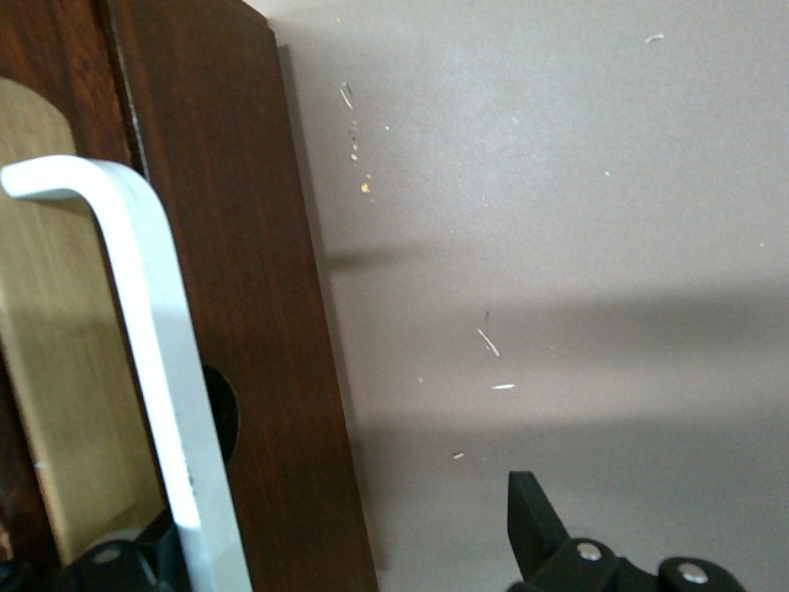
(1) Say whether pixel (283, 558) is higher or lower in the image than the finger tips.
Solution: lower
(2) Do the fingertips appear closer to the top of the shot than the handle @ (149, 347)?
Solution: no
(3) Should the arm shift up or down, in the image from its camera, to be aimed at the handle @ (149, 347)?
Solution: up
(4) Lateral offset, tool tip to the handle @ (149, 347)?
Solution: left 0.045 metres
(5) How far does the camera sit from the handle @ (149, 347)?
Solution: 0.106 metres
